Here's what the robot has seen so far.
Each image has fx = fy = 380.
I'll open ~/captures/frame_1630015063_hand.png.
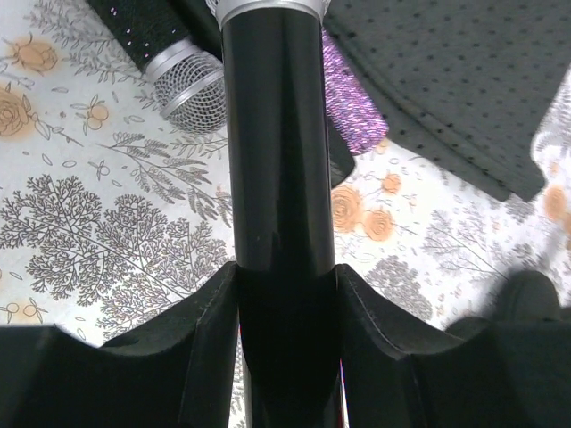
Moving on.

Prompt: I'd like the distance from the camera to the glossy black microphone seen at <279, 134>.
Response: ~12.0cm

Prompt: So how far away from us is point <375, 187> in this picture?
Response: ~33.2cm

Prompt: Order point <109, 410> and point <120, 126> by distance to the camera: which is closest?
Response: point <109, 410>

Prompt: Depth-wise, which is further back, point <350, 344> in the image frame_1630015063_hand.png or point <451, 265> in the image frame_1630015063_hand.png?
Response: point <451, 265> in the image frame_1630015063_hand.png

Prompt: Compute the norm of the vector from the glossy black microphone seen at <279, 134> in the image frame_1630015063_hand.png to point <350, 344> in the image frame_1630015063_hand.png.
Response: ~6.6cm

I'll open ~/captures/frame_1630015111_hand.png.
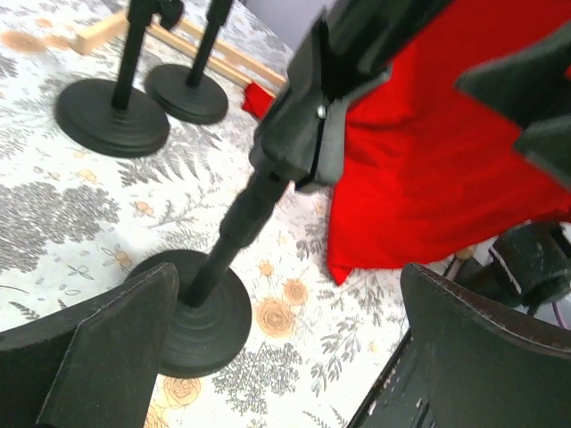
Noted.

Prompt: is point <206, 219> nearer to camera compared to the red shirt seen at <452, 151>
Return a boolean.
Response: true

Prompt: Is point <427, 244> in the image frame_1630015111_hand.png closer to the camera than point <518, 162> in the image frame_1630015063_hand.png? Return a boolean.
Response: false

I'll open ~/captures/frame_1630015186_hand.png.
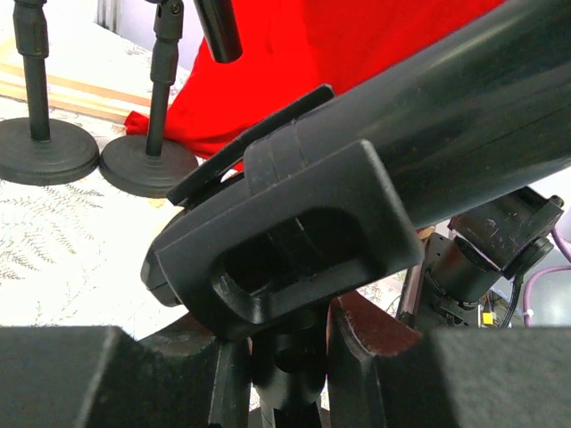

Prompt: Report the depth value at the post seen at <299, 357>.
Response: ~9.4cm

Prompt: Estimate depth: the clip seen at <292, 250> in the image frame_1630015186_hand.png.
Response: ~7.3cm

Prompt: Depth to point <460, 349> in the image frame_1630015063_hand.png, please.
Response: ~4.1cm

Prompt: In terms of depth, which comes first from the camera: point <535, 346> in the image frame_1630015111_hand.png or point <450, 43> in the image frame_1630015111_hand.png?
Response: point <535, 346> in the image frame_1630015111_hand.png

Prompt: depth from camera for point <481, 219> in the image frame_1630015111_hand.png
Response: ~49.4cm

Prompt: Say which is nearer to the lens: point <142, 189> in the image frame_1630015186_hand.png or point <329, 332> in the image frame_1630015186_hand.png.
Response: point <329, 332> in the image frame_1630015186_hand.png

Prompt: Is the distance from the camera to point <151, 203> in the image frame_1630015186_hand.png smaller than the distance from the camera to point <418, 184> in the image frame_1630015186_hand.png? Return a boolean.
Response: false

